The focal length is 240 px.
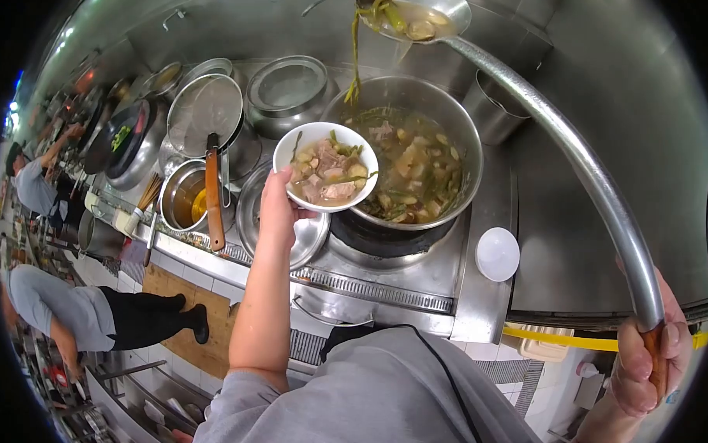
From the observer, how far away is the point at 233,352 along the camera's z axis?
316 mm

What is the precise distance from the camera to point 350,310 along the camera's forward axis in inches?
26.85

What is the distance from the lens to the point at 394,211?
53.1 cm

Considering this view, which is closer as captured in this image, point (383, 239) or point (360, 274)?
point (383, 239)

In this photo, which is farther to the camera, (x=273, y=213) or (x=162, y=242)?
(x=162, y=242)

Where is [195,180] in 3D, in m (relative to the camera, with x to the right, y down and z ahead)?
(-0.557, -0.142, 0.698)

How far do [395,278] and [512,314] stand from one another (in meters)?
0.43

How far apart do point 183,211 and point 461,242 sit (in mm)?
999

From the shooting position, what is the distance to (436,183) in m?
0.56

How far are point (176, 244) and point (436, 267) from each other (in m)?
0.96

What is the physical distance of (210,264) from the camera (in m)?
0.72

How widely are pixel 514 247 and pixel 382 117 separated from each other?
0.61 m

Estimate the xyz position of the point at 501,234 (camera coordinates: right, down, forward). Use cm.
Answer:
(50.1, 4.3, 70.4)

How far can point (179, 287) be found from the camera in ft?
4.65

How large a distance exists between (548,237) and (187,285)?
6.928 ft

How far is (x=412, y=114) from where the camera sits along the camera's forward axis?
1.980 ft

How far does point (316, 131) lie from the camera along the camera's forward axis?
420 millimetres

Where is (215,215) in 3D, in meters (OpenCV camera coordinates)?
(-0.347, -0.014, 0.529)

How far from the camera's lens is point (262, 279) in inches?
13.06

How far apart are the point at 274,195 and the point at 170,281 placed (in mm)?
1782
